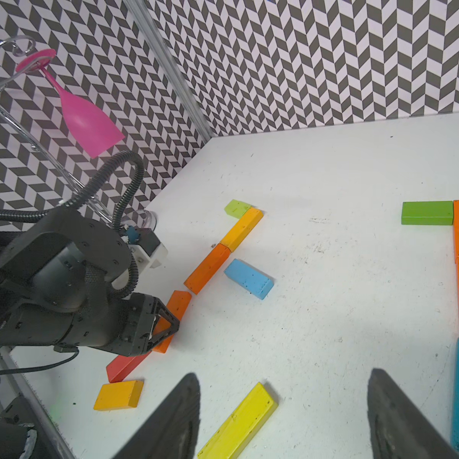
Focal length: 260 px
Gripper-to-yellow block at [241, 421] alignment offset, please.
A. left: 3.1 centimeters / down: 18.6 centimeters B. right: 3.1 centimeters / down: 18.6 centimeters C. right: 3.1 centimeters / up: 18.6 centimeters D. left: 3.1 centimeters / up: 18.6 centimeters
A
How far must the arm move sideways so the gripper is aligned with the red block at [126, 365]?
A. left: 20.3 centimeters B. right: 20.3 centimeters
A
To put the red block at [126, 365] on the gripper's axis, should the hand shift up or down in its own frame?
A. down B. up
A
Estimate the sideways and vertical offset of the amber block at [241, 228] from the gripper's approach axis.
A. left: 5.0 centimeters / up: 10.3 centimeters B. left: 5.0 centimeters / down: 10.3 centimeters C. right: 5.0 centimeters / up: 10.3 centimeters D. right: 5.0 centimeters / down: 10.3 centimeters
B
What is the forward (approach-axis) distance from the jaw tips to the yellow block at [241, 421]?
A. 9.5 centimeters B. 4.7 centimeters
A
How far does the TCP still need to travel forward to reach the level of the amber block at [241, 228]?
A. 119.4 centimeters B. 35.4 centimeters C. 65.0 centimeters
B
